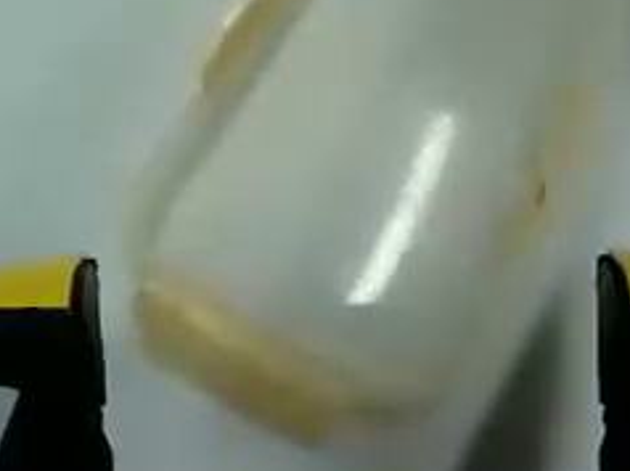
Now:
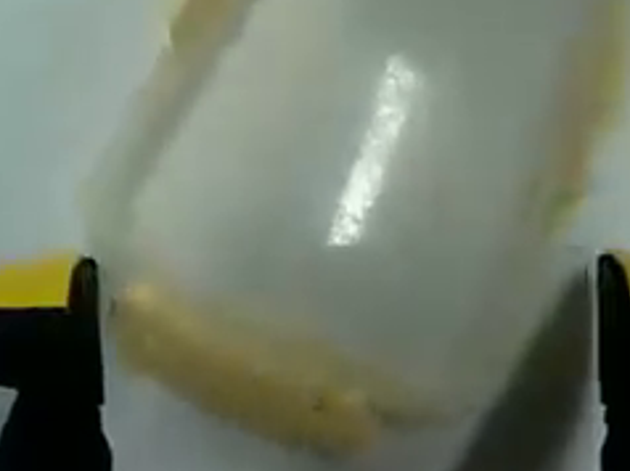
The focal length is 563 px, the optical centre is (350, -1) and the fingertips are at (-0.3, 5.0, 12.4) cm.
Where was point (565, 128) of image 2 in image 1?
[567, 138]
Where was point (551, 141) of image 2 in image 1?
[554, 151]
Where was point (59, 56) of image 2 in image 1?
[102, 92]
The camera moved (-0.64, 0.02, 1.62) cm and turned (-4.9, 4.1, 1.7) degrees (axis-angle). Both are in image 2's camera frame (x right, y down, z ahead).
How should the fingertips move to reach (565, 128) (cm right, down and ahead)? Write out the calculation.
In image 1: (567, 138)
Lens distortion: too large to triangulate
Depth by eye ≈ 14.4 cm
Right of the camera ≈ 5.9 cm
Down from the camera ≈ 3.5 cm
Offset = (right, down, depth) − fingertips = (5.9, 3.5, 14.4) − (-0.3, 5.0, 12.4) = (6.2, -1.5, 2.0) cm
Would the fingertips close on that exact spot? no
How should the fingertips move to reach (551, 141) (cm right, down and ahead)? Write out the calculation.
In image 1: (554, 151)
Lens distortion: too large to triangulate
Depth by eye ≈ 14.2 cm
Right of the camera ≈ 5.4 cm
Down from the camera ≈ 3.8 cm
Offset = (right, down, depth) − fingertips = (5.4, 3.8, 14.2) − (-0.3, 5.0, 12.4) = (5.7, -1.2, 1.8) cm
Would the fingertips close on that exact spot? no
